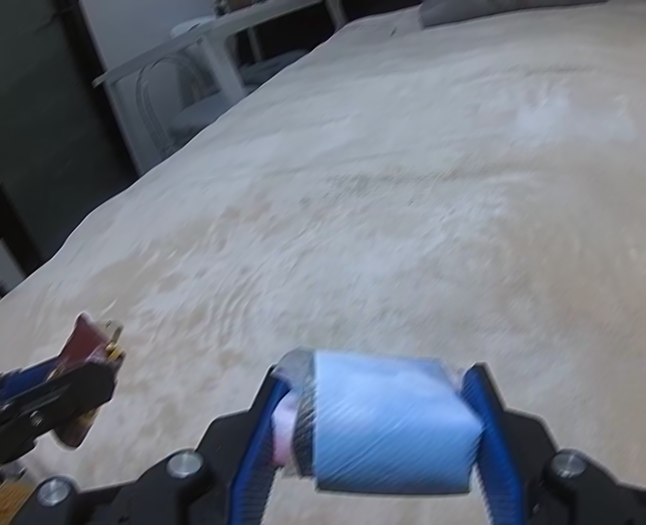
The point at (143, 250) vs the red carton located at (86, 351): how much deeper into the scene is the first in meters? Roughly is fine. 0.34 m
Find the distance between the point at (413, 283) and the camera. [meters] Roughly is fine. 0.31 m
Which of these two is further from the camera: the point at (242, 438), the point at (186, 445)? the point at (186, 445)
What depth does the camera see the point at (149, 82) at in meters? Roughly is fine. 1.59 m
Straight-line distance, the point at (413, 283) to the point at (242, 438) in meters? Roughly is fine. 0.24 m
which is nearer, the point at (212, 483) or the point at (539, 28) the point at (212, 483)
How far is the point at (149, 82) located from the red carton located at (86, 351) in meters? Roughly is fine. 1.69 m
